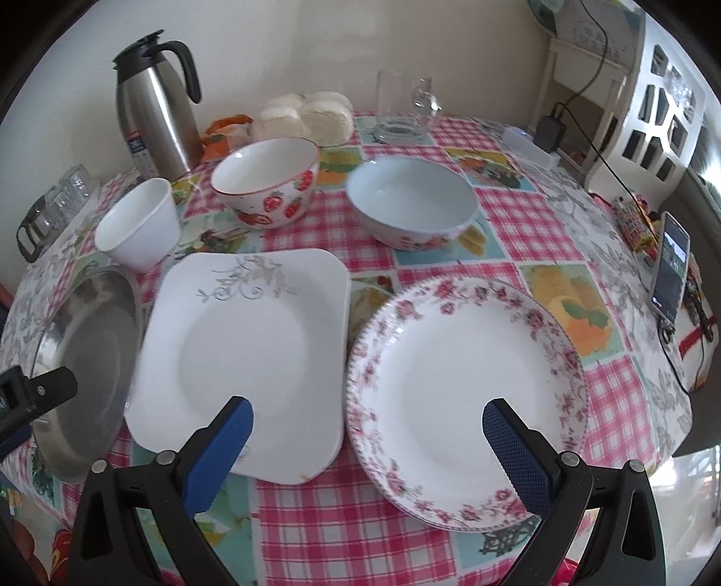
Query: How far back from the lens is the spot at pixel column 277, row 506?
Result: About 143 mm from the camera.
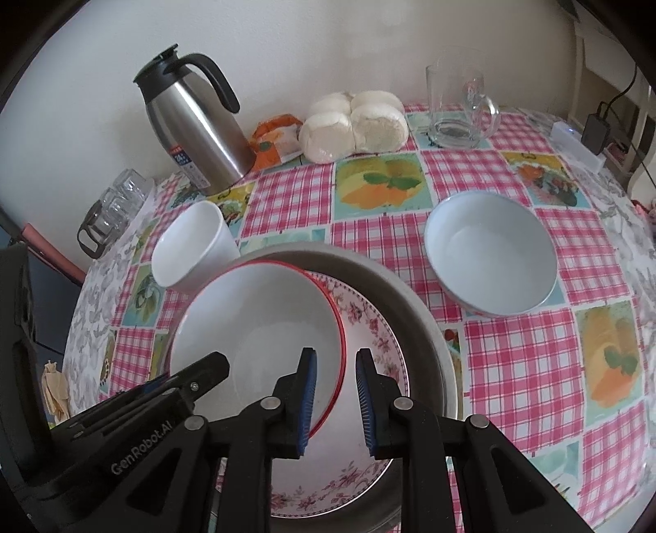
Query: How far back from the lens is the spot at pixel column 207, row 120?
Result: About 282 mm from the camera.
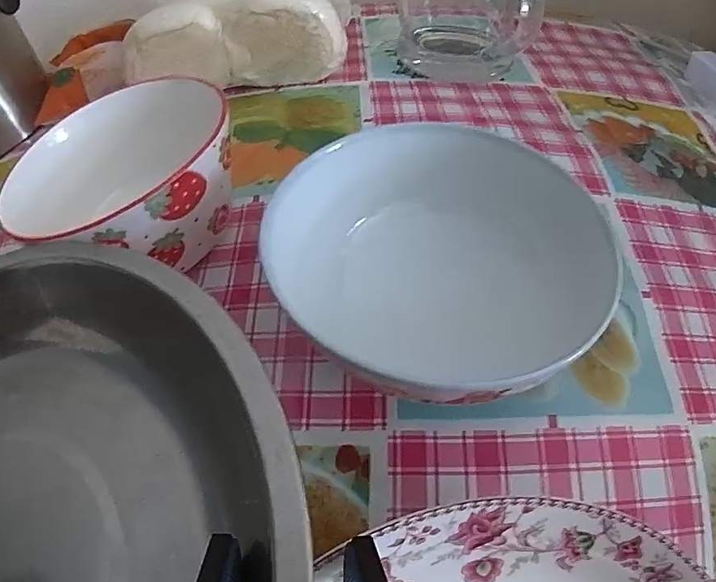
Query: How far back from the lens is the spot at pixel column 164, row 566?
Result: About 116 mm from the camera.
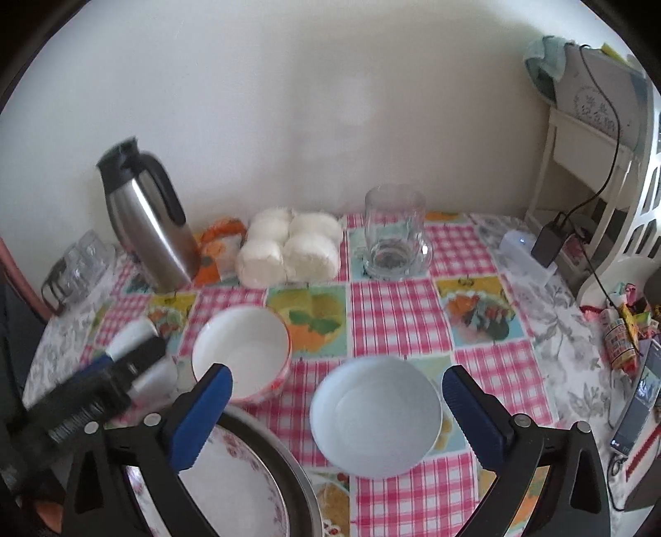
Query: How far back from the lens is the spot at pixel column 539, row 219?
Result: About 438 mm from the camera.
